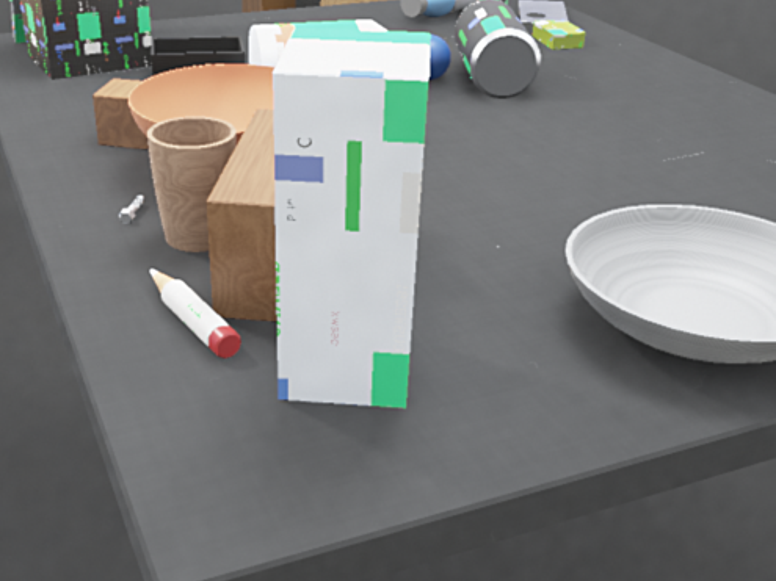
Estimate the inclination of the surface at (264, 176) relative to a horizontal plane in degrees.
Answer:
0 deg.
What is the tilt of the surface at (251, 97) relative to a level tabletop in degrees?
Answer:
54 deg.
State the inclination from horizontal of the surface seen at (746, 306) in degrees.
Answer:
2 deg.
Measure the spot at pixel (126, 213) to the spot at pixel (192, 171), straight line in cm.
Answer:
9 cm.
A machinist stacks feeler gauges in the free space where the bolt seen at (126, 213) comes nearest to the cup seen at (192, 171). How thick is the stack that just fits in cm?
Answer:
3 cm.
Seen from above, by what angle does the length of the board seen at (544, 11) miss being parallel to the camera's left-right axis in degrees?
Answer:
85 deg.
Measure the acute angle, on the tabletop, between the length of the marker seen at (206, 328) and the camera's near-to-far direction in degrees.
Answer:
37 deg.
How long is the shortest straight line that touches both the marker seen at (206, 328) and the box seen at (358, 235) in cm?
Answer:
3 cm.
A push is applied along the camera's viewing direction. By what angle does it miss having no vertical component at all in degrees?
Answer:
30 deg.
